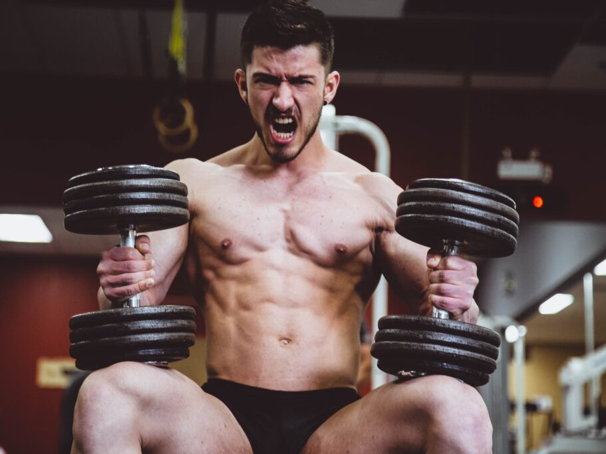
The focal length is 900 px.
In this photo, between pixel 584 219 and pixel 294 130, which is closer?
pixel 294 130

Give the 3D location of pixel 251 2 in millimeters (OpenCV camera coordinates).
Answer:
(-306, -1326, 5307)

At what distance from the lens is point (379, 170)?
3.86 meters

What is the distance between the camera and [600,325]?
11999 mm

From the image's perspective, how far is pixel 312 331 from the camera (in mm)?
2149

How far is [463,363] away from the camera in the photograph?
185cm

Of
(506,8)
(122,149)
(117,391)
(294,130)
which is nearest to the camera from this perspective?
(117,391)

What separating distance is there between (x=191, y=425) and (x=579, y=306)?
9.19 m

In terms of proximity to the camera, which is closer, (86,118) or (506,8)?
(506,8)

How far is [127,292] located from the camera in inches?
75.8

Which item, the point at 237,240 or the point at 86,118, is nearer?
the point at 237,240

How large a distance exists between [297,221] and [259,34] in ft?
1.52

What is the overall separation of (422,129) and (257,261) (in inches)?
174

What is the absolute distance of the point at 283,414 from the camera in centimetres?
207

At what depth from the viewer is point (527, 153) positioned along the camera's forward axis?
6380 mm

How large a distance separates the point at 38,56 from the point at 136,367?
4.81 meters

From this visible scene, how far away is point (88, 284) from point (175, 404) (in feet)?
22.1

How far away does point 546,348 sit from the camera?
13.7 metres

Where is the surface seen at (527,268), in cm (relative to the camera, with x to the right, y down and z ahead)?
(199, 37, 798)

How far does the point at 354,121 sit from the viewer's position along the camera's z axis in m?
3.81

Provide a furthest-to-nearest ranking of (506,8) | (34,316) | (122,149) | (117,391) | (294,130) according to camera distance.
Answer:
1. (34,316)
2. (122,149)
3. (506,8)
4. (294,130)
5. (117,391)

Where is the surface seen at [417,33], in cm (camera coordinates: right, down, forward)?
(72, -122, 566)

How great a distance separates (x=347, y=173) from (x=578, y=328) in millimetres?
10625
